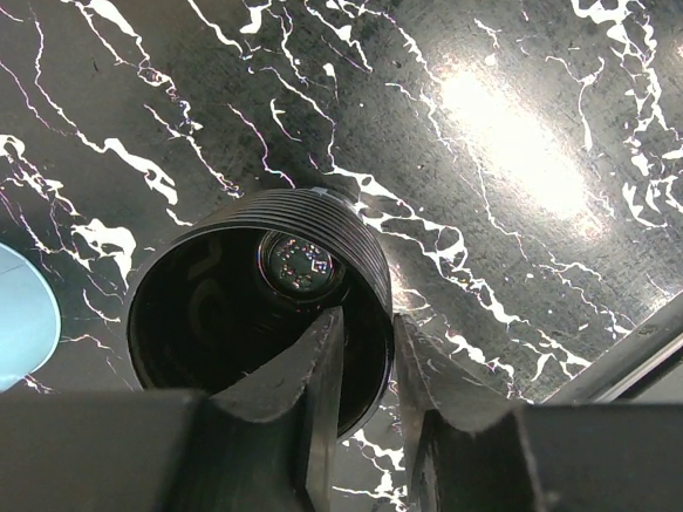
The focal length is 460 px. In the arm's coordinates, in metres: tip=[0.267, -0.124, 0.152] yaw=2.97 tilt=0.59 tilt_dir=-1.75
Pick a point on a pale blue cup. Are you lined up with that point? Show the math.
Pale blue cup: at (29, 312)
Where the gripper would land: (371, 231)
Error right in the picture ≈ -0.213 m
Error up in the picture ≈ -0.050 m
Picture right, in the arm's axes = (cos(yaw), sin(yaw)) = (cos(2.97), sin(2.97)) = (-0.985, 0.171)
Picture up, in the arm's axes = (-sin(yaw), cos(yaw)) = (-0.171, -0.985)
Move = error right · picture right + error up · picture up = -0.213 · (-0.985, 0.171) + (-0.050) · (-0.171, -0.985) = (0.218, 0.013) m
Target = tip + move = (0.267, -0.124) + (0.218, 0.013) = (0.485, -0.111) m
Length of the move = √(0.218² + 0.013²) = 0.218 m
Lined up (within 0.02 m)? 0.218 ≥ 0.02, so no
